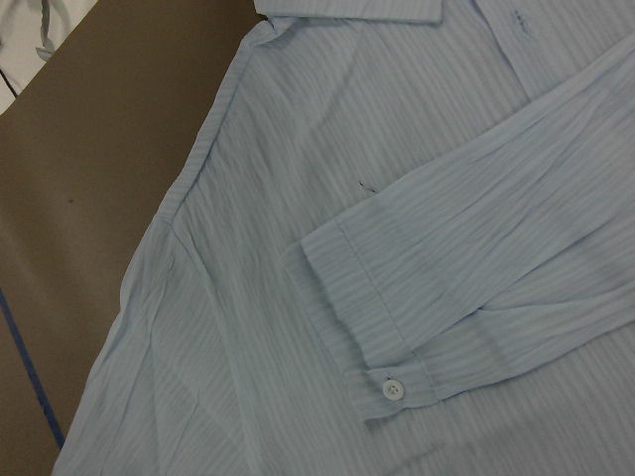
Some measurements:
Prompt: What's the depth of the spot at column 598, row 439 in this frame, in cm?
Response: Approx. 22.7 centimeters.

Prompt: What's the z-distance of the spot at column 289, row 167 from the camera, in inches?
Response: Approx. 11.8 inches.

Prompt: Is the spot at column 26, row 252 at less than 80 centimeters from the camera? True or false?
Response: True.

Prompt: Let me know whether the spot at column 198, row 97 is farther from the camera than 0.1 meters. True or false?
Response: True.

